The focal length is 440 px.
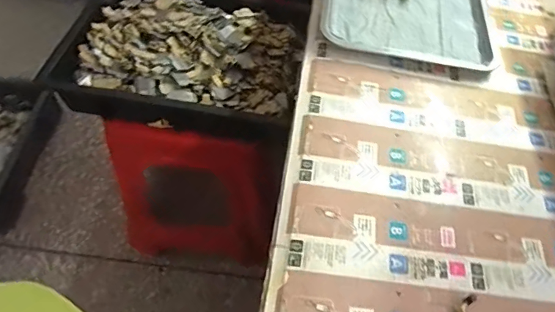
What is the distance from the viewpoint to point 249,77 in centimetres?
80.5

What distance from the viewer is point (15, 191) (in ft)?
4.036

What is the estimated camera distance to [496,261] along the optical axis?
1.449 feet

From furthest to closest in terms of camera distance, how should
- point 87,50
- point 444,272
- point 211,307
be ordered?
point 211,307 → point 87,50 → point 444,272

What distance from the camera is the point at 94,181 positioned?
1.265 m

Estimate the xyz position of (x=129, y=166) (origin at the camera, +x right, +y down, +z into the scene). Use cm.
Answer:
(-27.7, 1.8, 88.2)

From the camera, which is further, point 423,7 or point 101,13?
point 101,13

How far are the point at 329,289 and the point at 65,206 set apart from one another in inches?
39.45

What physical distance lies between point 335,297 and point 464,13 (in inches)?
19.06

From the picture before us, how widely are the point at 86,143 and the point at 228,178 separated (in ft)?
1.868

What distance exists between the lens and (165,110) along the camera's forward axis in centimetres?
75.9

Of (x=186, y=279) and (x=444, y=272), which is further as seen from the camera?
(x=186, y=279)

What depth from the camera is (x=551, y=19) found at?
0.656 metres

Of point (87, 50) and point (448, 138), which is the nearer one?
point (448, 138)

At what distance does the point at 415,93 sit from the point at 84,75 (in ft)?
1.880

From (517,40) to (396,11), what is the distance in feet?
0.642

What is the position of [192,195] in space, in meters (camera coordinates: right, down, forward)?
(-0.176, 0.082, 0.977)

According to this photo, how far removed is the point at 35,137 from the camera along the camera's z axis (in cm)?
121.3

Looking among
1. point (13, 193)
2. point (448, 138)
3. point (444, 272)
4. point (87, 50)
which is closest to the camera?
point (444, 272)

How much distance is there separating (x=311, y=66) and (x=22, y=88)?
1.069 m

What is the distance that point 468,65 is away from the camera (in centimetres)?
57.1

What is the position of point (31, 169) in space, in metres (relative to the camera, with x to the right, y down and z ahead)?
(-0.654, 0.033, 1.286)

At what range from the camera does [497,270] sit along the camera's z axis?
1.435ft
